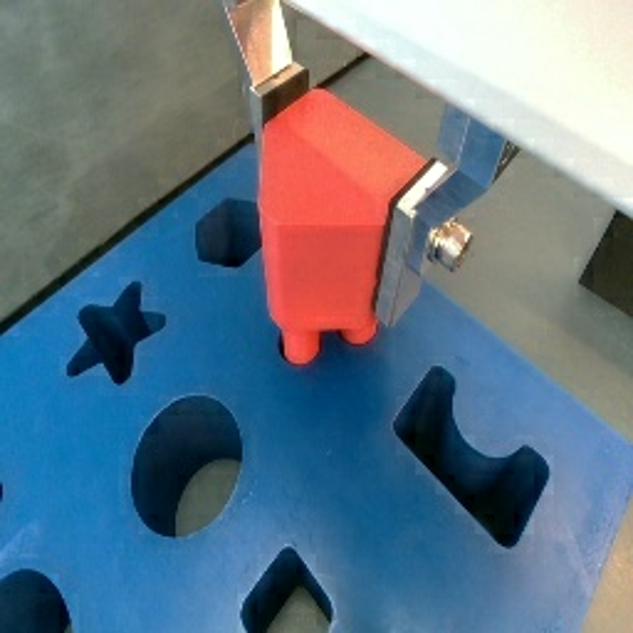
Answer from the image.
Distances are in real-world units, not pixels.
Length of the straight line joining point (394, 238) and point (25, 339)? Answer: 17.6 cm
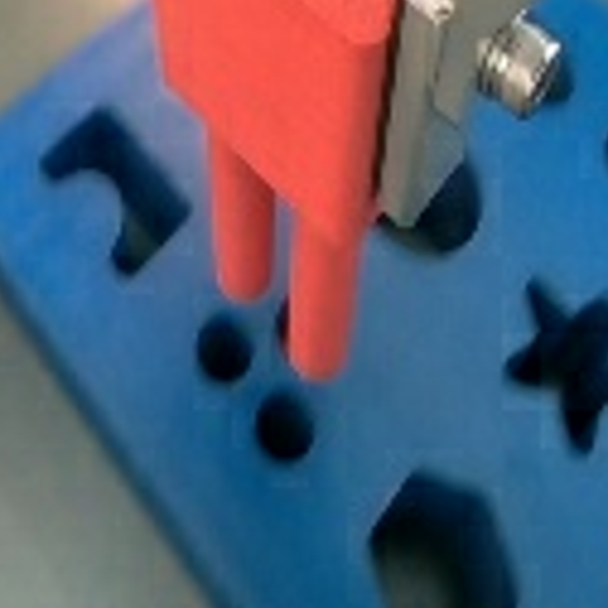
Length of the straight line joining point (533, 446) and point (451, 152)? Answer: 12.8 cm
